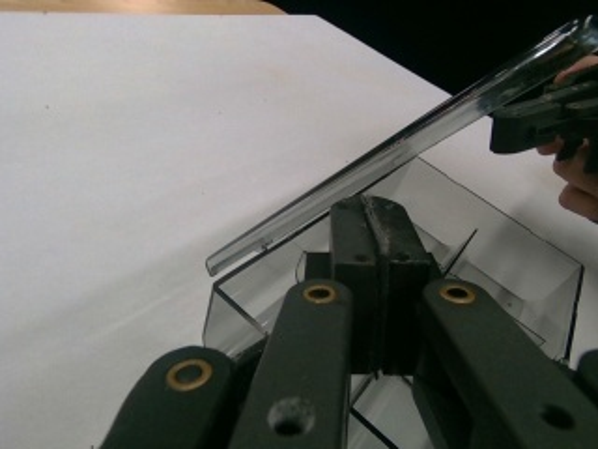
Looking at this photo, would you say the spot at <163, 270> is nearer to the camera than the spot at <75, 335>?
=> No.
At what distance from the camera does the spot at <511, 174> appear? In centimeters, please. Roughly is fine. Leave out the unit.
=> 42
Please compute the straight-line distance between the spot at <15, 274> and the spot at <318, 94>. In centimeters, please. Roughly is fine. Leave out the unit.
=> 32
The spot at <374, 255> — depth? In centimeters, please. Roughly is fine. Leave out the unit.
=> 7
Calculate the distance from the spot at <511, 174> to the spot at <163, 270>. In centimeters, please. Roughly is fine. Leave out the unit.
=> 37
